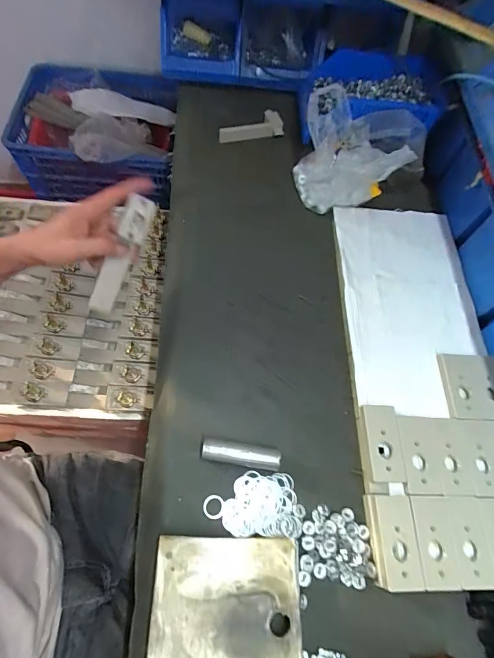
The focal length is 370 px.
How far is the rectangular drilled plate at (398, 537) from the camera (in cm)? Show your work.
Opposite edges: (386, 495), (402, 592)
Physical size ≈ 11.2 cm
Size in pixels = √((402 - 386)² + (592 - 495)²) = 98 px
Distance = focal length · physical size / size in pixels = 370 · 11.2 / 98 = 42.3 cm
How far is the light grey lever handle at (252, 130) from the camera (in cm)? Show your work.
Opposite edges: (219, 131), (283, 122)
Physical size ≈ 12.4 cm
Size in pixels = √((283 - 219)² + (131 - 122)²) = 65 px
Distance = focal length · physical size / size in pixels = 370 · 12.4 / 65 = 70.6 cm
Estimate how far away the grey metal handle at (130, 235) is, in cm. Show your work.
Opposite edges: (144, 196), (99, 315)
Physical size ≈ 16.0 cm
Size in pixels = √((144 - 99)² + (315 - 196)²) = 127 px
Distance = focal length · physical size / size in pixels = 370 · 16.0 / 127 = 46.6 cm
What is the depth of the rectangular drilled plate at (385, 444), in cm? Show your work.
Opposite edges: (374, 405), (386, 483)
Physical size ≈ 9.9 cm
Size in pixels = √((386 - 374)² + (483 - 405)²) = 79 px
Distance = focal length · physical size / size in pixels = 370 · 9.9 / 79 = 46.4 cm
